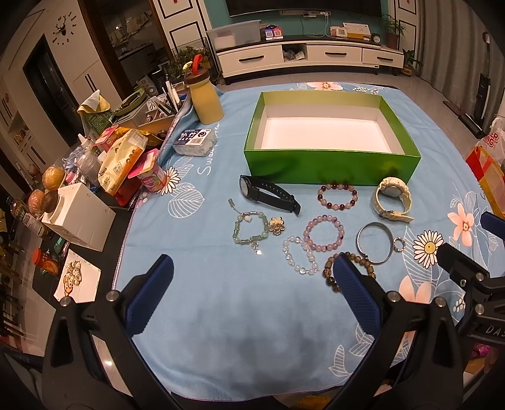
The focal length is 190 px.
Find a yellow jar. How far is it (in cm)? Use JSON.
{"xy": [205, 101], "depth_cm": 43.0}
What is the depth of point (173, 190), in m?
0.36
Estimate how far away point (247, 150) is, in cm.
27.0
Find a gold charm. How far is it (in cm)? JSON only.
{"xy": [276, 225], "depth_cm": 26.7}
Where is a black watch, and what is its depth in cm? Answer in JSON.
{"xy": [249, 184], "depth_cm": 29.2}
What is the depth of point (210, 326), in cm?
20.8
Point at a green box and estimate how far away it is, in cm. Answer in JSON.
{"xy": [358, 120], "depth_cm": 37.7}
